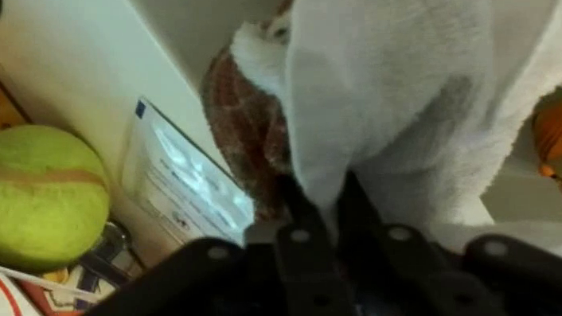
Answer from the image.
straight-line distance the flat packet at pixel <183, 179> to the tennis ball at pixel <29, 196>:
6cm
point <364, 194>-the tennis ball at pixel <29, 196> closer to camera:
point <364, 194>
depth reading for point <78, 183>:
22cm
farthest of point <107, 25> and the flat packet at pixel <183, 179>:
the flat packet at pixel <183, 179>
